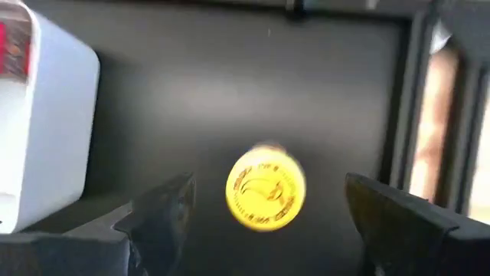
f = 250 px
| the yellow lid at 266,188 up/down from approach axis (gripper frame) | Down by 0.9 inches. |
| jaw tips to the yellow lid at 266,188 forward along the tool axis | 1.2 inches. |
